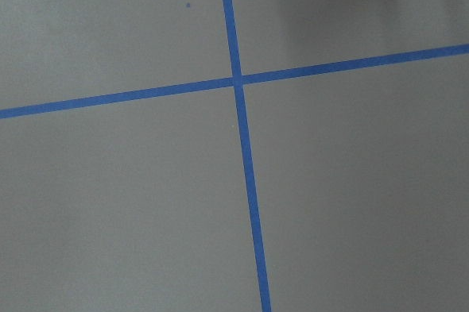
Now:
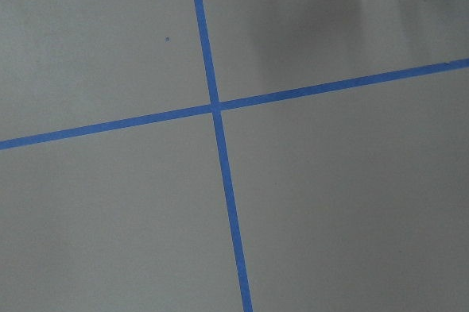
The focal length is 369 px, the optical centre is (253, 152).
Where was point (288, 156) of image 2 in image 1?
[314, 135]
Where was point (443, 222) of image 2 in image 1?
out of view
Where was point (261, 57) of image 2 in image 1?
[288, 29]
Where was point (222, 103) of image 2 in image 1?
[245, 77]
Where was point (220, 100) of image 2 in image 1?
[243, 73]
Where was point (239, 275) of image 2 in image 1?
[256, 258]
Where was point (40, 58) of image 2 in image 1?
[51, 21]
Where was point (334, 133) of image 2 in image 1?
[363, 113]
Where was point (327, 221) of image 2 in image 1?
[352, 205]
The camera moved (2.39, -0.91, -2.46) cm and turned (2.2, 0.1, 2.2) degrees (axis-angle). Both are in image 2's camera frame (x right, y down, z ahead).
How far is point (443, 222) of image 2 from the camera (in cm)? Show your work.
In image 1: out of view, so can't triangulate
Depth ≈ 41.0 cm
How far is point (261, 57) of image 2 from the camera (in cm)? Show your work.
In image 1: (288, 29)
Lens distortion: small
Without the rotation = (288, 29) rotated by (-2.2, -0.1, -2.2) degrees = (283, 43)
Parallax in x = 283 - 261 = 22 px
Pixels from centre = 283 - 253 = 30 px
Depth = (focal length · move right - pixels from centre · move ahead) / parallax = (369 · 2.39 - 30 · (-2.46)) / 22 = (881.91 - (-73.8)) / 22 = 955.71 / 22 = 43.4 cm
